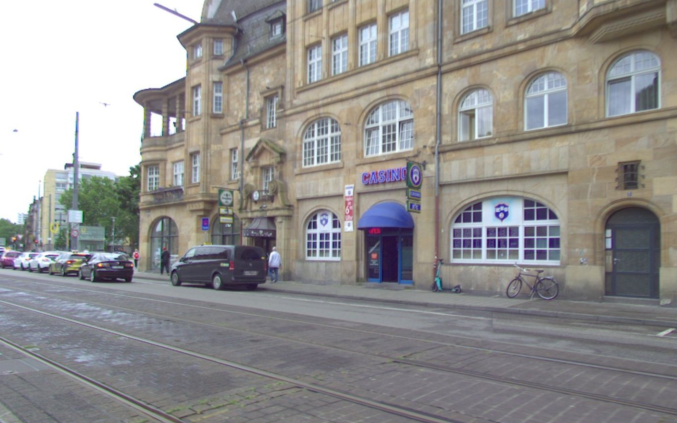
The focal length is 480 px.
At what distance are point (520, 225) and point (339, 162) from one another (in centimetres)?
913

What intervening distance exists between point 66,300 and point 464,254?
13.2 meters

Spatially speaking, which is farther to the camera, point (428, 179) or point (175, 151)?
point (175, 151)

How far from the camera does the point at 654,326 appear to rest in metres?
10.6

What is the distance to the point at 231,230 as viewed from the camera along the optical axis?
28097 millimetres

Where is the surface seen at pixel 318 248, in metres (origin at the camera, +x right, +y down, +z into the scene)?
(-0.95, 1.75, 23.31)

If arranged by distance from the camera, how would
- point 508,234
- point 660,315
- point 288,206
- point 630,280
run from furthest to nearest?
point 288,206 > point 508,234 > point 630,280 > point 660,315

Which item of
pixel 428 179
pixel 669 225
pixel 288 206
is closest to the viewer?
pixel 669 225

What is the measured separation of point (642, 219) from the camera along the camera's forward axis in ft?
45.3

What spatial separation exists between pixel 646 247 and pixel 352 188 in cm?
1161

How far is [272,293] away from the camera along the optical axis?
65.9 feet

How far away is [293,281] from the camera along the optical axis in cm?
2369

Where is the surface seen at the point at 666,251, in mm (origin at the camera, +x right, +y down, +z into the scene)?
(9193, 1075, 13042)

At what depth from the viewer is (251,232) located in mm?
24341

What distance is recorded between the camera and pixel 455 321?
36.6 feet

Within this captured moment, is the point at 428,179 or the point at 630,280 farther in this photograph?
the point at 428,179

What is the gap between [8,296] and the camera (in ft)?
48.5

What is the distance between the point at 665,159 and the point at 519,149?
431 centimetres

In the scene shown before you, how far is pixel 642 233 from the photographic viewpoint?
45.2 ft

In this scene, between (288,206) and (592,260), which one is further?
(288,206)

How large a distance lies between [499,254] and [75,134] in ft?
126

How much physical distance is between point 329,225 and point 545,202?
10.3 metres

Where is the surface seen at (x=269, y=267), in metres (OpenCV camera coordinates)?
(-3.23, 2.55, 22.56)
